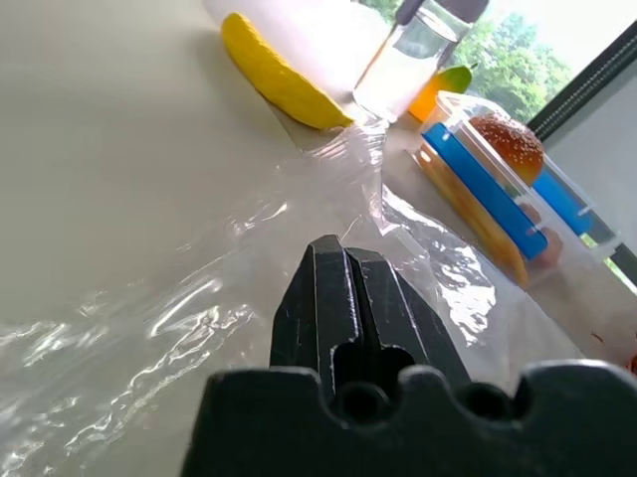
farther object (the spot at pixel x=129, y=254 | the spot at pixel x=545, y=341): the spot at pixel x=545, y=341
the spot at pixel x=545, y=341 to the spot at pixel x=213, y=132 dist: 27.5 centimeters
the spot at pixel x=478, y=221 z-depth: 34.9 centimeters
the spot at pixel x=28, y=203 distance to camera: 15.1 centimeters
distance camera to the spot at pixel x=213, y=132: 24.1 centimeters
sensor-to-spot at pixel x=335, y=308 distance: 7.2 centimeters
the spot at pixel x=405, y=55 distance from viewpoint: 33.9 centimeters
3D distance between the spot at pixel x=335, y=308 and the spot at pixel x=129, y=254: 11.5 centimeters
